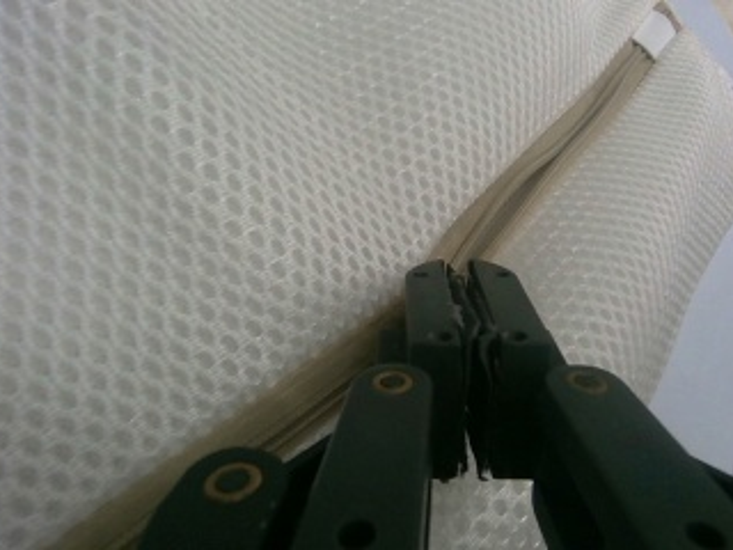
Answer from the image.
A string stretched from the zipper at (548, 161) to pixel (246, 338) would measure 10.4 centimeters.
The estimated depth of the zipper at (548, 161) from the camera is 14.1 centimeters.
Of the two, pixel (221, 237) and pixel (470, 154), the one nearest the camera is pixel (221, 237).
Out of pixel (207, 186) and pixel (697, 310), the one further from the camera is pixel (697, 310).
